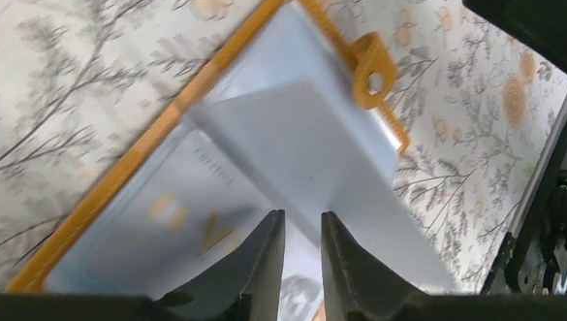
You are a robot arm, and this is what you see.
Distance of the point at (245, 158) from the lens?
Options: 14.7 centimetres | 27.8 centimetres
14.7 centimetres
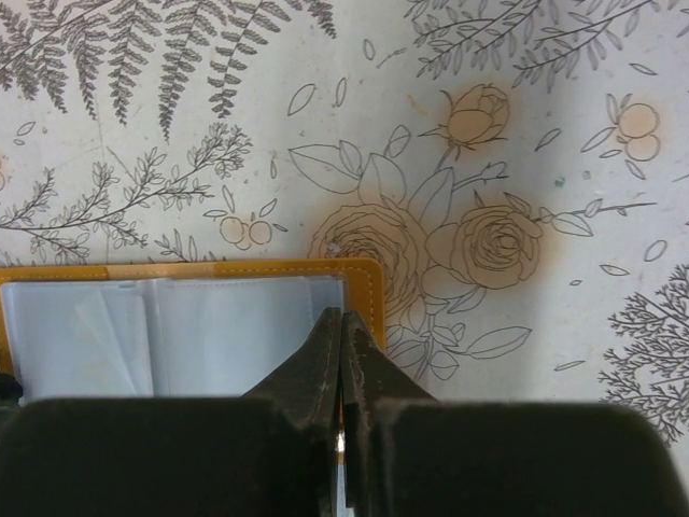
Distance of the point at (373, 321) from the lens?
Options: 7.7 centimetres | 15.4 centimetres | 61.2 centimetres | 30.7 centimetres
15.4 centimetres
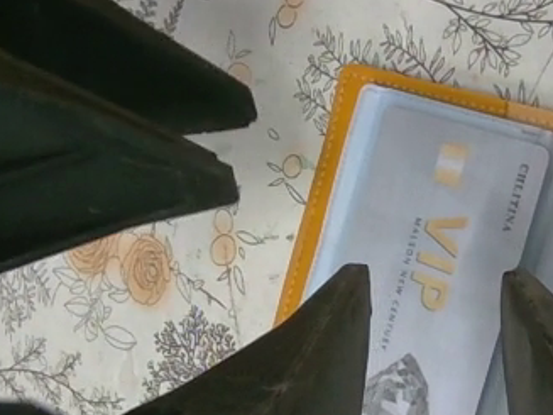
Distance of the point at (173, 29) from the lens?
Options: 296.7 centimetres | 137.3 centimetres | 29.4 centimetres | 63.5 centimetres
29.4 centimetres
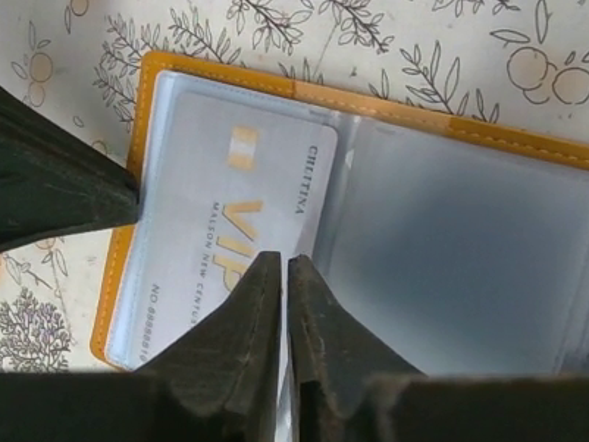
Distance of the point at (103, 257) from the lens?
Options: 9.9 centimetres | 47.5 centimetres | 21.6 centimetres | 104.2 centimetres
21.6 centimetres
